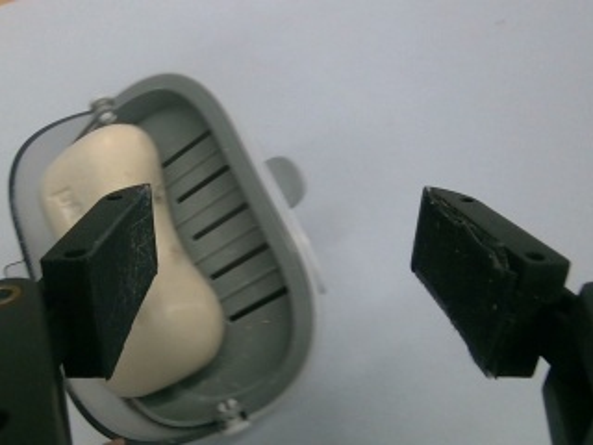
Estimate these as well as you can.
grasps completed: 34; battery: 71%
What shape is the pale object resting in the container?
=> Rounded, with a narrowed waist
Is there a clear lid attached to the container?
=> Yes, a see-through lid is hinged to it.
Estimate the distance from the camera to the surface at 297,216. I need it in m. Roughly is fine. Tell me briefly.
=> It's about 0.19 metres away.
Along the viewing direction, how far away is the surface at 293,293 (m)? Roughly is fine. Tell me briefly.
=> I'd estimate 0.14 metres.
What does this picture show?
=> A cream-coloured bar that looks like soap sits in an open grey slotted case on a pale surface, with two black gripper fingers in view.
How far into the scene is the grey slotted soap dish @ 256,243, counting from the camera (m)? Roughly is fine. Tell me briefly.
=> I'd say 0.15 metres.
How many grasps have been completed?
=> 34 grasps
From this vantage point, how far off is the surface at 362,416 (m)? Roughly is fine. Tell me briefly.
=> That's 0.17 metres.
